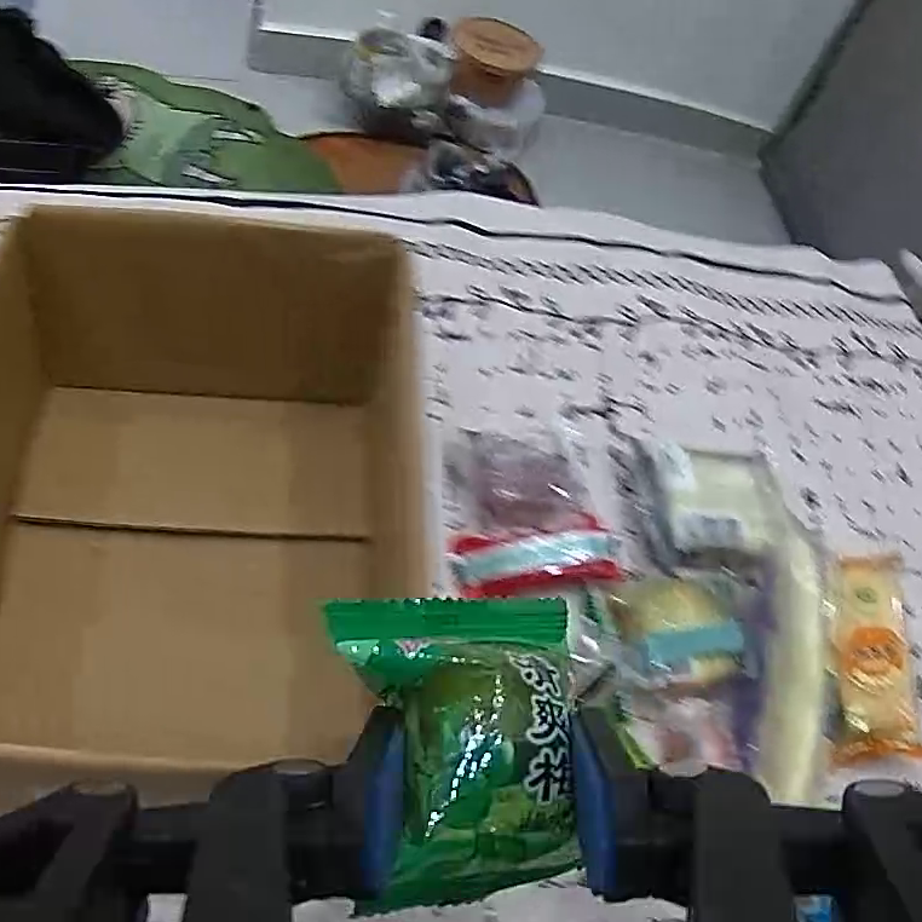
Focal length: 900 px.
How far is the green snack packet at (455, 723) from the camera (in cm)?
15.2
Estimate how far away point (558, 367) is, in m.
0.430
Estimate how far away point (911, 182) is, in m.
1.159
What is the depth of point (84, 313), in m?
0.321
